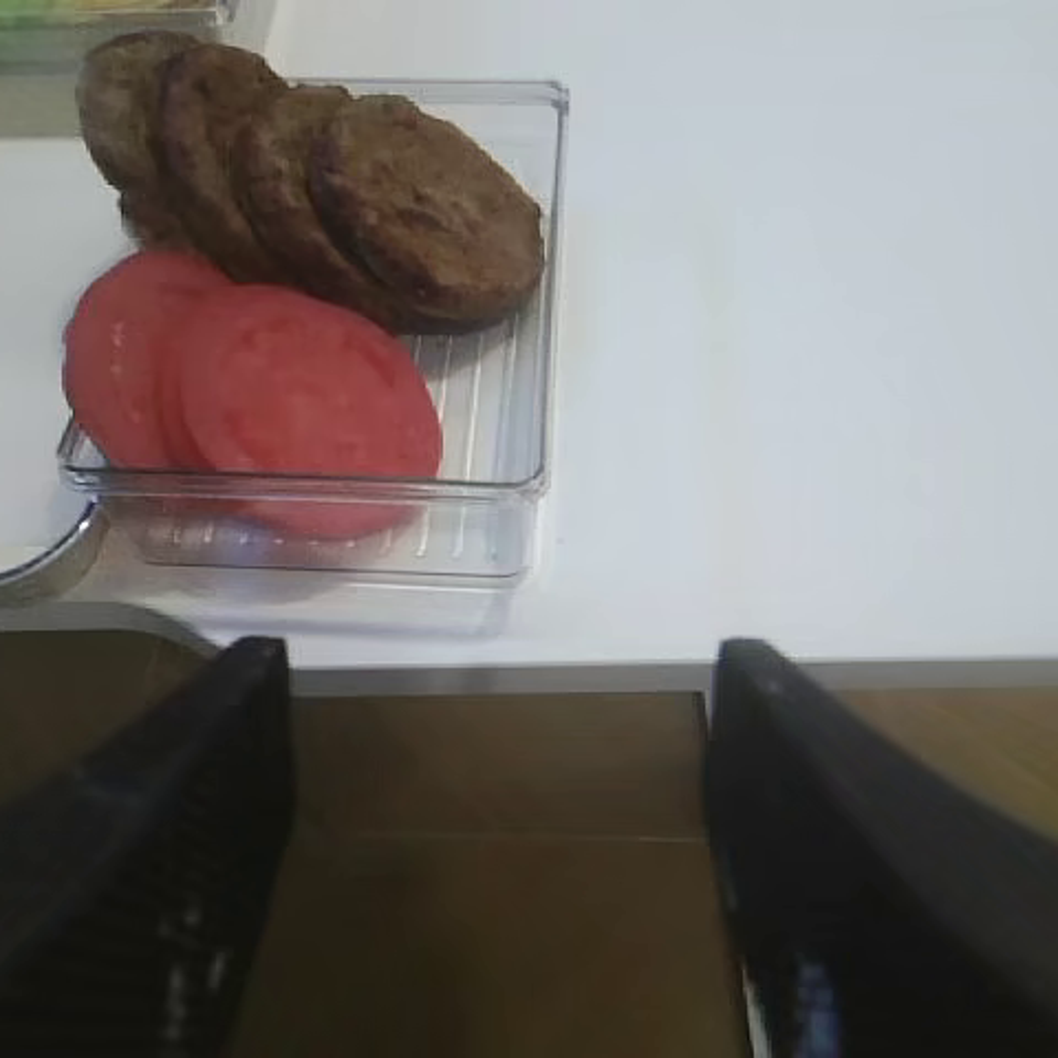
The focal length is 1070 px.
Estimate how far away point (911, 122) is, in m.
0.463
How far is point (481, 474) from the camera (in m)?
0.350
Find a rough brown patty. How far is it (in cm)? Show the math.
Position in the image: (413, 197)
Edge pixels: (330, 122), (523, 300)
Size in the image = √((523 − 330)² + (300 − 122)²) = 263 px
Actual size ≈ 8.8 cm
Distance = focal length × actual size ÷ size in the image = 1070 × 8.8 ÷ 263 = 35.8 cm
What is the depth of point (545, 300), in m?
0.396
